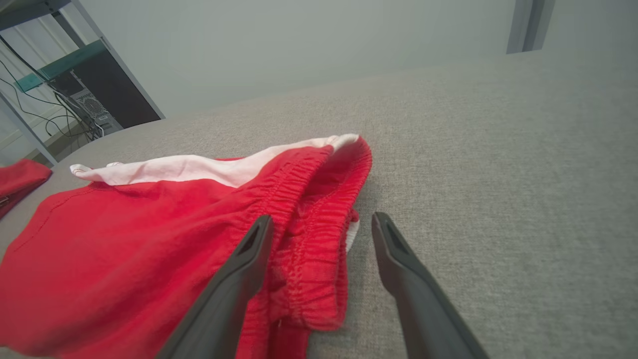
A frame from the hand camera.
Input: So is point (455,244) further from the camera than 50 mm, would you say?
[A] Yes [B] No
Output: A
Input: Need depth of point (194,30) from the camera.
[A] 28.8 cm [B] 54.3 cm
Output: B
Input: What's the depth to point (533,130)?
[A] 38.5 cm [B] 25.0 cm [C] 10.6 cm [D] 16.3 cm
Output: D
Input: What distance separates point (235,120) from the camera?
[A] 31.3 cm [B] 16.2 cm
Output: A
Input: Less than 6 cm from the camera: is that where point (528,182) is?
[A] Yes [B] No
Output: B
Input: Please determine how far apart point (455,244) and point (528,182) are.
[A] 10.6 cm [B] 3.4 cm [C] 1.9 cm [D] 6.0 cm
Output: D
